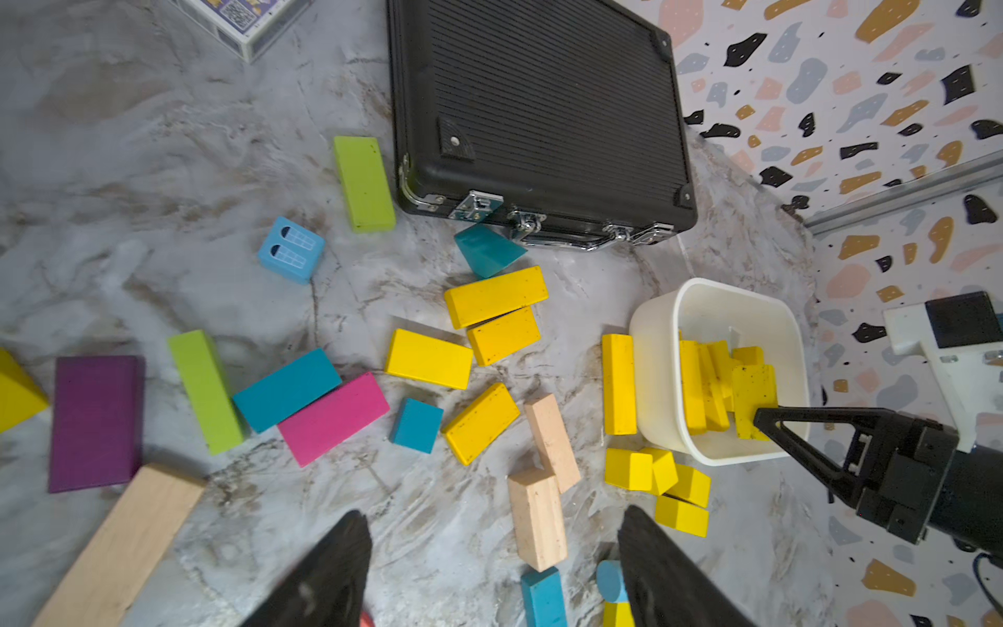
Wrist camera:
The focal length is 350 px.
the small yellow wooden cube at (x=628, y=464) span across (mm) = 40
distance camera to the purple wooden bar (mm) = 168
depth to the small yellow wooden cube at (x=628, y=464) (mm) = 314
